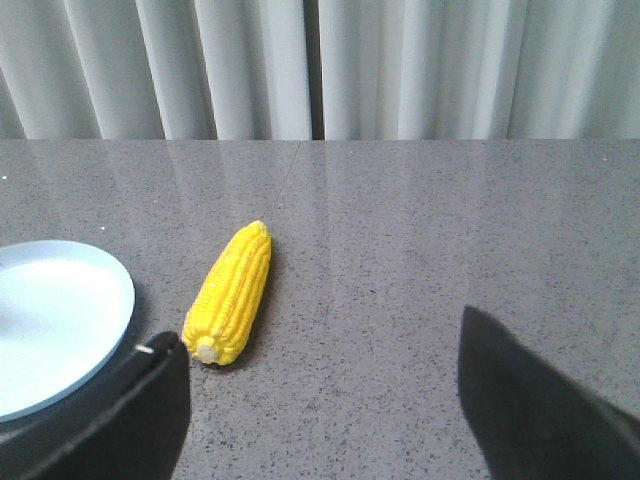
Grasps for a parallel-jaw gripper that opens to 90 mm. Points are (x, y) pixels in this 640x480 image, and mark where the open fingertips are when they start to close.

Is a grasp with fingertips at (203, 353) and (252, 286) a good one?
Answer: No

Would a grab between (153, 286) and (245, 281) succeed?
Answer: No

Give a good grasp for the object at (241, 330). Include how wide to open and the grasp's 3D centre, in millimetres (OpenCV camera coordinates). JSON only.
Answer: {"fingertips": [[192, 289], [290, 271]], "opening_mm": 89, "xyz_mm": [-68, 47, 446]}

